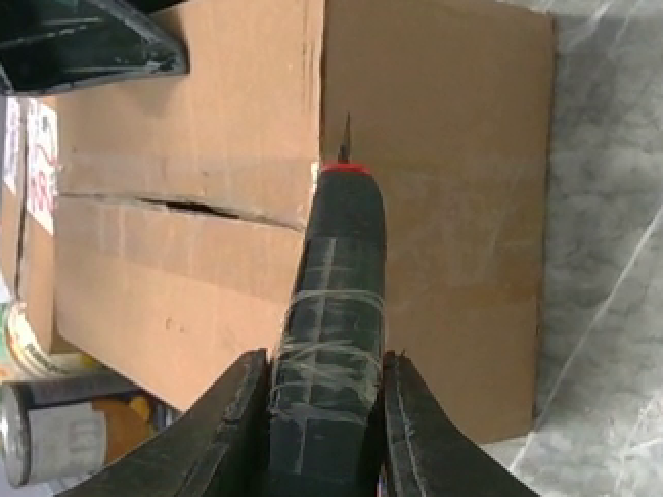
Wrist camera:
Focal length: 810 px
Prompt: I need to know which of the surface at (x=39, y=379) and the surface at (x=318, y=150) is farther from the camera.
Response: Probably the surface at (x=39, y=379).

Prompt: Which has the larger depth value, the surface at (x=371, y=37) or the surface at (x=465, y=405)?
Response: the surface at (x=465, y=405)

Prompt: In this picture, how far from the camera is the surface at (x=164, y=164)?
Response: The camera is 341 mm from the surface at (x=164, y=164).

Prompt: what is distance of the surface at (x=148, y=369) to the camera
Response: About 354 mm.

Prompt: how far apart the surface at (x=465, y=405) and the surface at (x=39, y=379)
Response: approx 388 mm

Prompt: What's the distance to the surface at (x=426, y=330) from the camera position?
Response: Approximately 269 mm.

